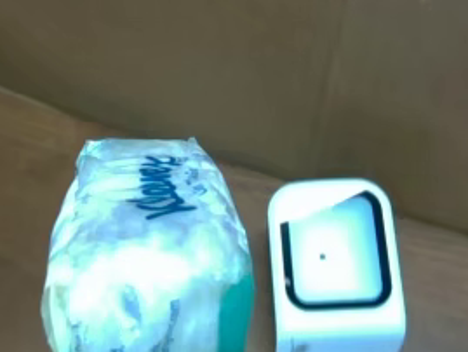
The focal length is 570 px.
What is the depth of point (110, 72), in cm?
53.9
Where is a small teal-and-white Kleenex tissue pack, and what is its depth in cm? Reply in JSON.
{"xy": [148, 298], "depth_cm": 6.6}
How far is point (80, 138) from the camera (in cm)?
57.4
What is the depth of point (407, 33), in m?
0.35
